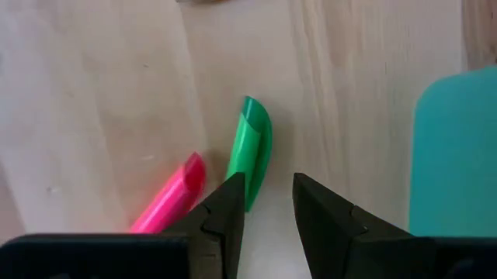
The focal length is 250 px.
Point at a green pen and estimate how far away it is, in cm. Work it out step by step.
Pixel: (251, 151)
Endpoints: (232, 150), (268, 159)
Apparent span = √((268 − 232)² + (159 − 150)²) = 37 px
Actual span ≈ 1.7 cm
Depth = focal length × actual span ÷ apparent span = 250 × 1.7 ÷ 37 = 11.5 cm
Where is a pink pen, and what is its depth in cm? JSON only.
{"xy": [173, 201], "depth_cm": 11.1}
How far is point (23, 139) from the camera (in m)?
0.11
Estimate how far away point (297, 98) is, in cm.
11.9
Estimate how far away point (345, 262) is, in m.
0.06
